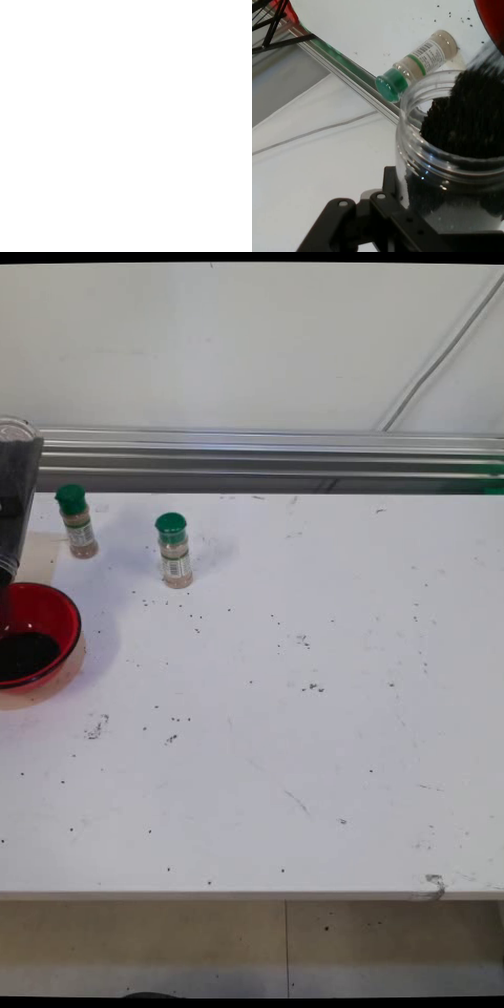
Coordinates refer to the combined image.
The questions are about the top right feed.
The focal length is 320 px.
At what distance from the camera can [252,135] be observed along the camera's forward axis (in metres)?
0.973

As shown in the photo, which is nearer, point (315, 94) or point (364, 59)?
point (364, 59)

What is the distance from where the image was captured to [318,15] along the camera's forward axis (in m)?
0.737

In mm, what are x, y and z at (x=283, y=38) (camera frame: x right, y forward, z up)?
(-355, 1214, 329)

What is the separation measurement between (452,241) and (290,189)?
763mm

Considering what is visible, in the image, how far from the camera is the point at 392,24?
0.479 meters

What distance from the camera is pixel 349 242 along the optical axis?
131 mm

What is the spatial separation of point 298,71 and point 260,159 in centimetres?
37.2

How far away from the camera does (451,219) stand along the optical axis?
14.5 cm

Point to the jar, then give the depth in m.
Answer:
[462, 173], 0.134 m

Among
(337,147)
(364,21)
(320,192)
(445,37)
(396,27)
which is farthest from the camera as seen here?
(337,147)

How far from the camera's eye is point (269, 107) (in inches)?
41.09

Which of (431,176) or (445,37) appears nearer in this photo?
(431,176)

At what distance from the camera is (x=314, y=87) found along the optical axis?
1.051 metres

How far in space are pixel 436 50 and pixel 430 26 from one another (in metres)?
0.045

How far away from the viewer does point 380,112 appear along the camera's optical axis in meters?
0.875

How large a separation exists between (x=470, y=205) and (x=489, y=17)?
5.85 inches

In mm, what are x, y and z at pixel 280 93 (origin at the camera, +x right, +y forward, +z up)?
(-327, 1078, 110)
